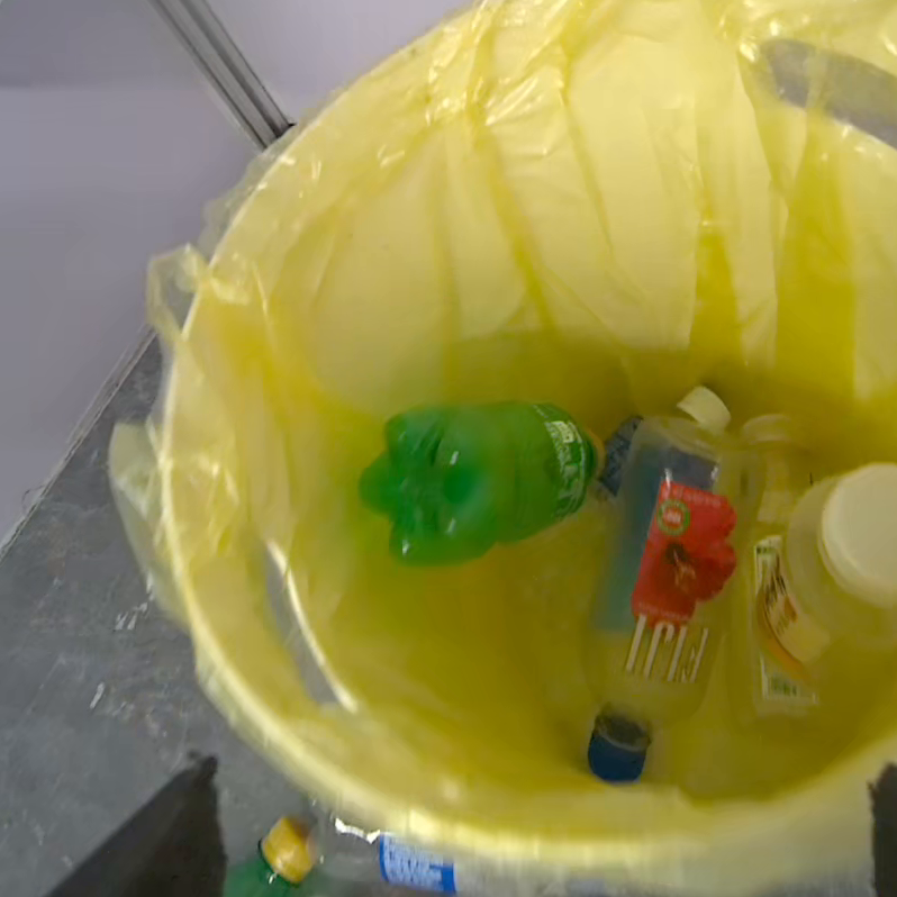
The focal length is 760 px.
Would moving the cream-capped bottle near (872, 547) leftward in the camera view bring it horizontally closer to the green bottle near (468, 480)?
Yes
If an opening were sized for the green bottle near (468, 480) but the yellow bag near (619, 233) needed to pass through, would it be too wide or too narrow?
Too narrow
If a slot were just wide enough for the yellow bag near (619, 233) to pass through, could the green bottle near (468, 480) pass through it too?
Yes
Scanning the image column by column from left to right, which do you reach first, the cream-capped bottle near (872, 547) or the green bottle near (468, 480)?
The green bottle
